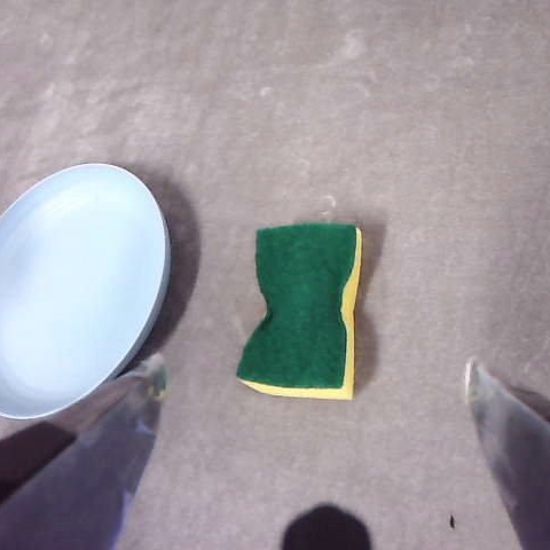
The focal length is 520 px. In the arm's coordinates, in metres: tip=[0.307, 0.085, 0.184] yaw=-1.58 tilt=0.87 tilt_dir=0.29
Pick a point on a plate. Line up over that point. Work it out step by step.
Plate: pixel (61, 288)
Going straight down, the gripper lands at: (422, 453)
Error right in the picture ~ -0.275 m
Error up in the picture ~ 0.133 m
Picture right, in the arm's axes = (cos(yaw), sin(yaw)) = (cos(-1.58), sin(-1.58)) = (-0.009, -1.000)
Picture up, in the arm's axes = (-sin(yaw), cos(yaw)) = (1.000, -0.009)
Move = error right * picture right + error up * picture up = -0.275 * (-0.009, -1.000) + 0.133 * (1.000, -0.009) = (0.135, 0.274) m
Target = tip + move = (0.307, 0.085) + (0.135, 0.274) = (0.442, 0.359) m
Distance to move = sqrt(0.135**2 + 0.274**2) = 0.305 m
Lined up already (within 0.02 m)? 0.305 >= 0.02, so no
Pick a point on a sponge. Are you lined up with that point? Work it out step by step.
Sponge: pixel (300, 307)
Going straight down, the gripper lands at: (422, 453)
Error right in the picture ~ -0.059 m
Error up in the picture ~ 0.078 m
Picture right, in the arm's axes = (cos(yaw), sin(yaw)) = (cos(-1.58), sin(-1.58)) = (-0.009, -1.000)
Picture up, in the arm's axes = (-sin(yaw), cos(yaw)) = (1.000, -0.009)
Move = error right * picture right + error up * picture up = -0.059 * (-0.009, -1.000) + 0.078 * (1.000, -0.009) = (0.079, 0.058) m
Target = tip + move = (0.307, 0.085) + (0.079, 0.058) = (0.386, 0.143) m
Distance to move = sqrt(0.079**2 + 0.058**2) = 0.098 m
Lined up (within 0.02 m)? 0.098 >= 0.02, so no
